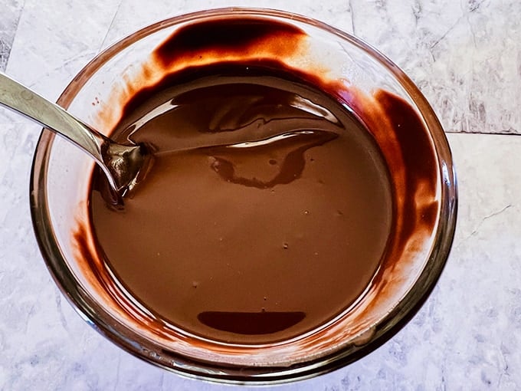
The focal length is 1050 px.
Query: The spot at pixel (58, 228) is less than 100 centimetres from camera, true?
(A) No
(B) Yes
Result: B
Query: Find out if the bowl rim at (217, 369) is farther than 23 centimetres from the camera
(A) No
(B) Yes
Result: B
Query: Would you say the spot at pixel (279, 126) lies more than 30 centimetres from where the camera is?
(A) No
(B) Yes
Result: B
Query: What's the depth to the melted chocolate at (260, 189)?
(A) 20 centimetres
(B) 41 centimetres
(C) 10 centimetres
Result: B
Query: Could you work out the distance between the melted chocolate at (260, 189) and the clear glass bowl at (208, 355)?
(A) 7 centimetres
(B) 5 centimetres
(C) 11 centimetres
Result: A
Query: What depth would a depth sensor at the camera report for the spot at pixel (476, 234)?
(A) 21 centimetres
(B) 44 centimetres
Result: B
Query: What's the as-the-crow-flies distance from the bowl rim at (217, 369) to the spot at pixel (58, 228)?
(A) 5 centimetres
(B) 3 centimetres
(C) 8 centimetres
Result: C
